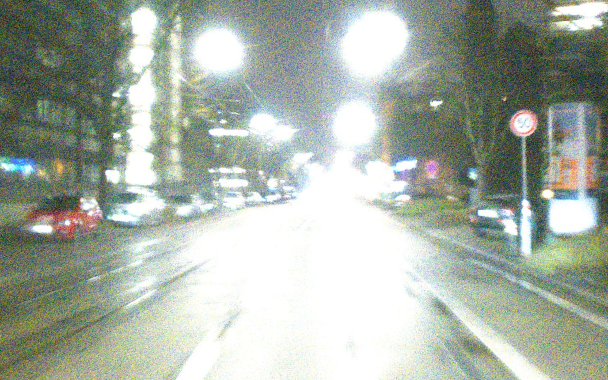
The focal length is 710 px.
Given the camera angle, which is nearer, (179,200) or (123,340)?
(123,340)

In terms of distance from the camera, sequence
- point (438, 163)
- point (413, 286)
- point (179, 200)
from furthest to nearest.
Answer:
point (179, 200) → point (438, 163) → point (413, 286)

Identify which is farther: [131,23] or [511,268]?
[131,23]

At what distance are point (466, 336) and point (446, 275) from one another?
5.58 metres

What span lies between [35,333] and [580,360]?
564 cm

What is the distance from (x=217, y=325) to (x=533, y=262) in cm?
890

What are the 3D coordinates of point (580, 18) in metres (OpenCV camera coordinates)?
(6.62, -3.90, 16.69)

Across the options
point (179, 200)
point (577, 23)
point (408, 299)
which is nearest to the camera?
point (408, 299)

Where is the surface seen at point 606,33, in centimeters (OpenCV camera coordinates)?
(833, -412, 1925)

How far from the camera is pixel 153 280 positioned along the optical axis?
40.7ft

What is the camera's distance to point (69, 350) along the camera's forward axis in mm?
6940

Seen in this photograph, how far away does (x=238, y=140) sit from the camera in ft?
226

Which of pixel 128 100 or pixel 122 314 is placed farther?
pixel 128 100

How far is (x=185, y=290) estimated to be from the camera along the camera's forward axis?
35.8 feet

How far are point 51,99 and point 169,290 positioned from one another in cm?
2174

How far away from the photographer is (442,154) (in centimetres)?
3378

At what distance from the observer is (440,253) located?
18204 millimetres

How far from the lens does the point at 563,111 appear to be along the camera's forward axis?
20052mm

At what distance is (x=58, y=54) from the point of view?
25.0 metres

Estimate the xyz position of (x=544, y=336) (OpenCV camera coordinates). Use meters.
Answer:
(2.63, 1.54, 7.68)

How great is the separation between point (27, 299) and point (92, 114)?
823 inches

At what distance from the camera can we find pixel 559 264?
13749 mm

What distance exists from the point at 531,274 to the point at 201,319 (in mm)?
8533
